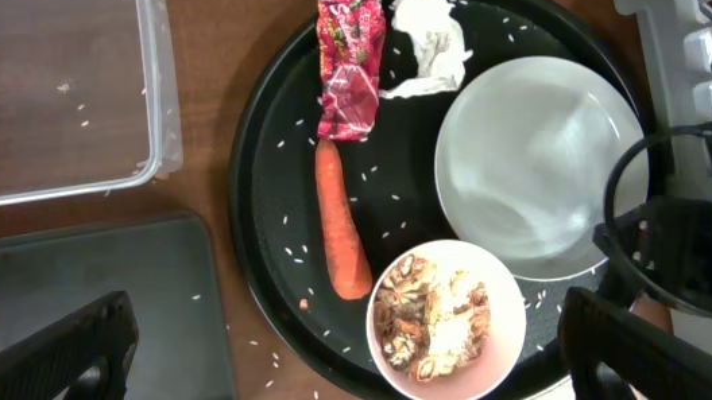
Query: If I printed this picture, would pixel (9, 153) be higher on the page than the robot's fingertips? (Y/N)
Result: Y
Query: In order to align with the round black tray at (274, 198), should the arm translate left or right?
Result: left
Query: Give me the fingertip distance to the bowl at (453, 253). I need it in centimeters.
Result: 26.8 centimeters
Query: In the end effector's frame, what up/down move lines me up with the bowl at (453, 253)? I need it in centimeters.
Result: down by 14.8 centimeters
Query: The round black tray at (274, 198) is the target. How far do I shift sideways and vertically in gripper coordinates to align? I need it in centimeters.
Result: left by 6.3 centimeters; down by 11.6 centimeters
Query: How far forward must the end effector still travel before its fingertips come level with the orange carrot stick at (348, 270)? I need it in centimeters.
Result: 19.3 centimeters
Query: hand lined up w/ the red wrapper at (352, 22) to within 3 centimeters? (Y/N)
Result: Y
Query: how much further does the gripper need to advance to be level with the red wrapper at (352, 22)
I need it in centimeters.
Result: 30.0 centimeters
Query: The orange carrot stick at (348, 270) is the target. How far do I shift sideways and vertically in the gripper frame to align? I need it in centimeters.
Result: left by 0.2 centimeters; down by 15.2 centimeters
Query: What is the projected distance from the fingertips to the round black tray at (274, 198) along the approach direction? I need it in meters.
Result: 0.239 meters
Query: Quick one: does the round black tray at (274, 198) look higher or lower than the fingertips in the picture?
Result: higher
